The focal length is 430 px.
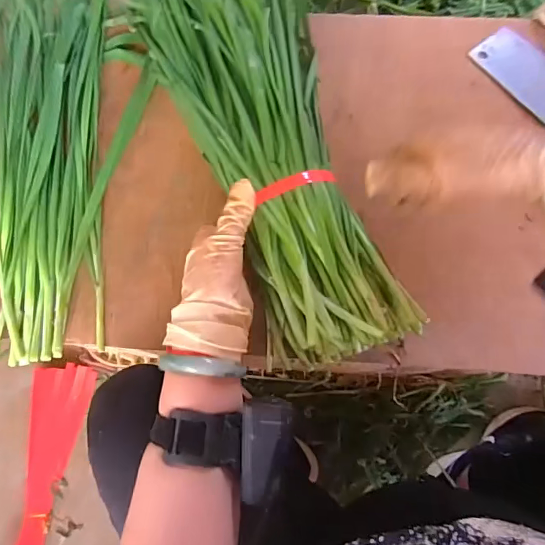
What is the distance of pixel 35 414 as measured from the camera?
74.5 centimetres

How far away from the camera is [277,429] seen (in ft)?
0.988

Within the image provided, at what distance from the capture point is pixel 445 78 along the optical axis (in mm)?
492

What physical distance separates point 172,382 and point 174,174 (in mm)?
241

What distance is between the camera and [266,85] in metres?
0.383

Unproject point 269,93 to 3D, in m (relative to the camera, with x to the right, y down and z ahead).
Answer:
(-0.004, -0.162, 0.383)

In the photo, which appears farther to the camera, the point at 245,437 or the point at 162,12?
the point at 162,12

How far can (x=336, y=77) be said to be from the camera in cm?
49.9

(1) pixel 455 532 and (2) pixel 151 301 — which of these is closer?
(1) pixel 455 532

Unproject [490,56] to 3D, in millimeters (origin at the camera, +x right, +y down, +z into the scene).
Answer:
(250, -251, 502)

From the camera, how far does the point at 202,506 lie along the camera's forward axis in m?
0.299

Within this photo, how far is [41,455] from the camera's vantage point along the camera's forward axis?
742 mm

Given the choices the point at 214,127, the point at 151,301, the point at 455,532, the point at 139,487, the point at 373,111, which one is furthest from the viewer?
the point at 373,111

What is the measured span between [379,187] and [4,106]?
1.398ft

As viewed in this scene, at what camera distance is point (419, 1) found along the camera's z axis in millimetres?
804

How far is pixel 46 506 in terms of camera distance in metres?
0.732

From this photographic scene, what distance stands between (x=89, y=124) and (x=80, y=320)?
218 millimetres

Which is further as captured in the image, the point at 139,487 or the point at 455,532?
the point at 139,487

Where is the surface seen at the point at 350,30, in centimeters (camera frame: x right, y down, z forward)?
(8.9, -28.4, 50.2)

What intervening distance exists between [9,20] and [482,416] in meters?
0.915

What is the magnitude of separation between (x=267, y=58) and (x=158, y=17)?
125 millimetres

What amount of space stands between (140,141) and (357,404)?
56.0 centimetres

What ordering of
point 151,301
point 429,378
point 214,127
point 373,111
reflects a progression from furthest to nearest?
point 429,378 > point 373,111 > point 151,301 > point 214,127
